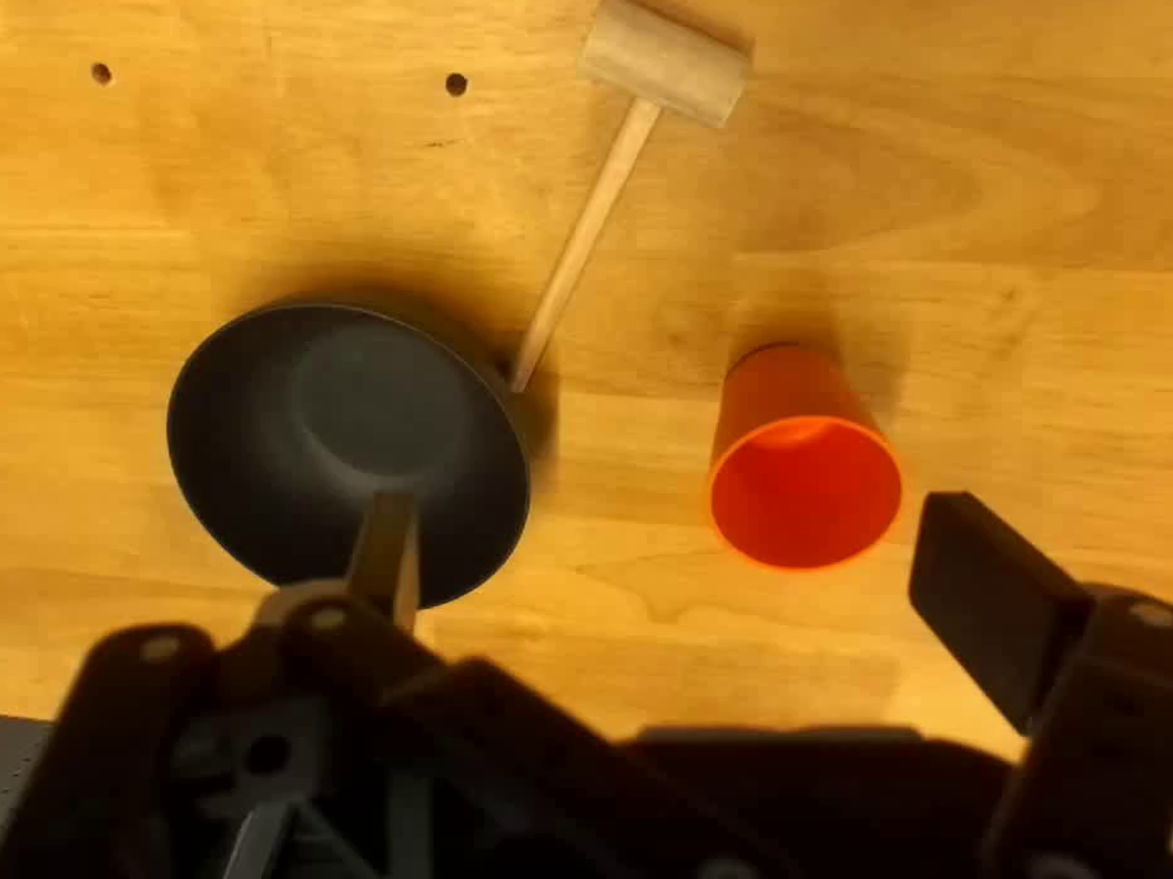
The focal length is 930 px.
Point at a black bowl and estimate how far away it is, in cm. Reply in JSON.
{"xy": [339, 405], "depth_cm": 48.2}
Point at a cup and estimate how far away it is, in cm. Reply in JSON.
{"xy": [802, 462], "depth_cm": 43.3}
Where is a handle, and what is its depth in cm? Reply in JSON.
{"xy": [643, 113], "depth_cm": 36.9}
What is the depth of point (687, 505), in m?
0.48
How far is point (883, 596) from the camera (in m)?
0.49
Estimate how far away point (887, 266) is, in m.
0.40
